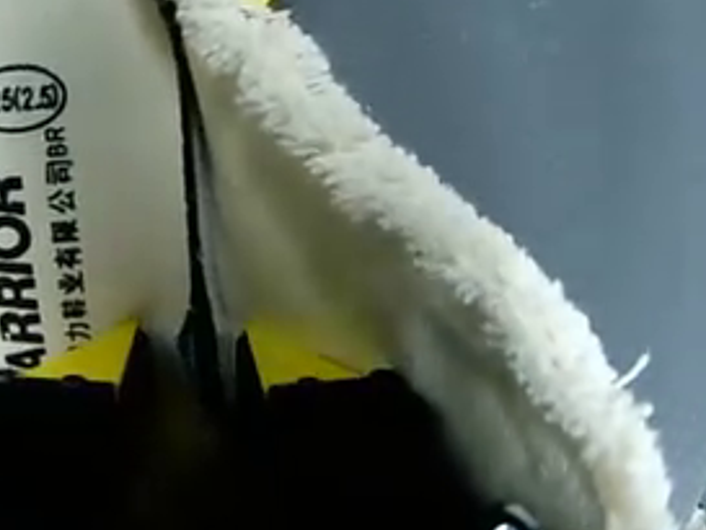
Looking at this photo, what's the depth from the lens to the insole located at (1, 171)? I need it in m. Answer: Roughly 0.078 m.
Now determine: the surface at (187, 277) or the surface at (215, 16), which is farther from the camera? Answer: That's the surface at (187, 277).
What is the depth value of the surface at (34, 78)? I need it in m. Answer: I'd say 0.075 m.
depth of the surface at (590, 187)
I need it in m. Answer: Close to 0.148 m.
